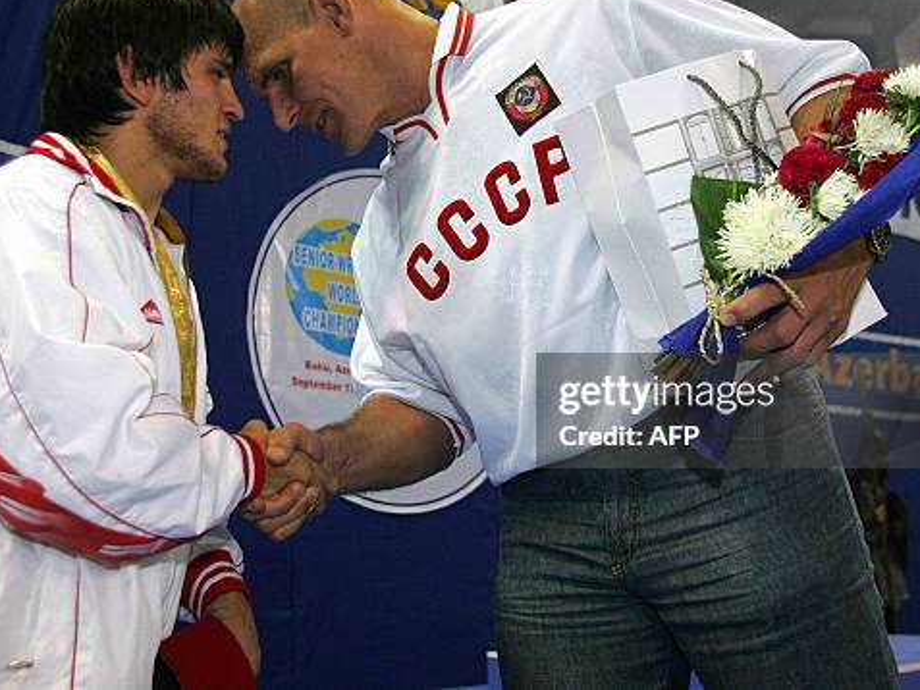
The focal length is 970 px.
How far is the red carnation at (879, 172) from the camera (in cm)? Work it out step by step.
Endpoints: (862, 189), (903, 153)
True size: about 6.5 cm
Apparent size = sqrt((903 - 862)^2 + (189 - 153)^2) = 55 px
Distance = focal length * true size / apparent size = 970 * 6.5 / 55 = 114.6 cm
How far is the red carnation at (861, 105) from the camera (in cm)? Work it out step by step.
Endpoints: (837, 119), (885, 98)
True size: about 6.6 cm
Apparent size = sqrt((885 - 837)^2 + (119 - 98)^2) = 52 px
Distance = focal length * true size / apparent size = 970 * 6.6 / 52 = 123.1 cm
